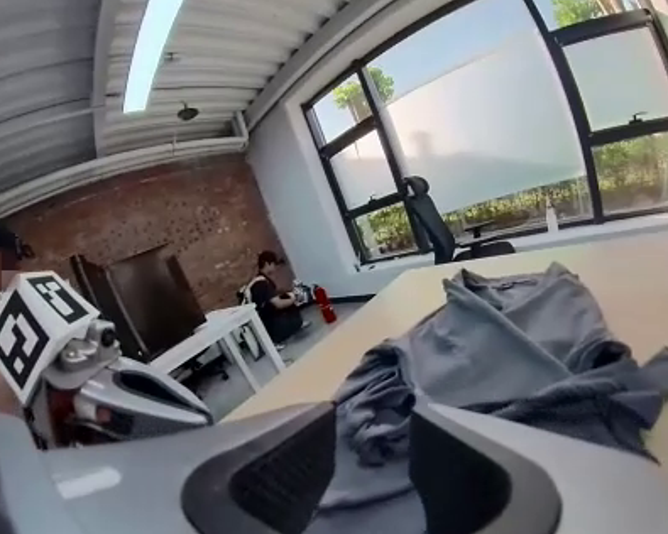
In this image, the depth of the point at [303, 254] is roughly 3.50 m.
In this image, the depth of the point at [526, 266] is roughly 0.50 m.
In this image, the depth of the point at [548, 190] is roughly 1.61 m.
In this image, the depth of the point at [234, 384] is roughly 2.19 m.
